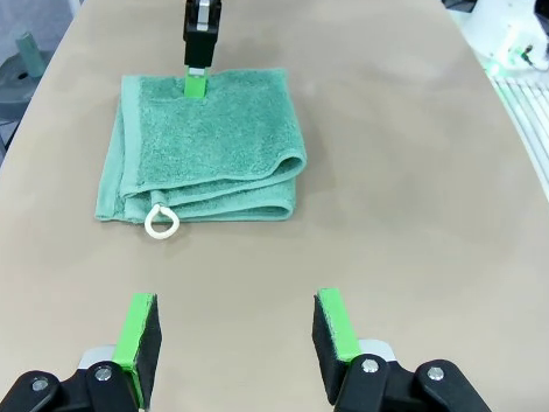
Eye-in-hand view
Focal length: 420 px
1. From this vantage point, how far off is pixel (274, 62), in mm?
approximately 499 mm
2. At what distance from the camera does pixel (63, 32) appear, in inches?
approximately 80.0 in
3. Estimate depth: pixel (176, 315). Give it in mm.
approximately 318 mm
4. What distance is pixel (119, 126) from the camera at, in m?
approximately 0.421 m
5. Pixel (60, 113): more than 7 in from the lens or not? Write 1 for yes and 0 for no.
1
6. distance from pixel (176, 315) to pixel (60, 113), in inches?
approximately 11.2 in
